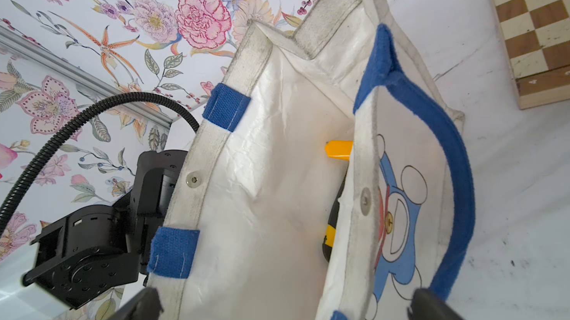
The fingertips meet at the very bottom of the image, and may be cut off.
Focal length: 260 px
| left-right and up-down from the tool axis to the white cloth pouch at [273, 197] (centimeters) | left by 1.4 and down by 9.1 |
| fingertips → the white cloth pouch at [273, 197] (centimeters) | 21.7 |
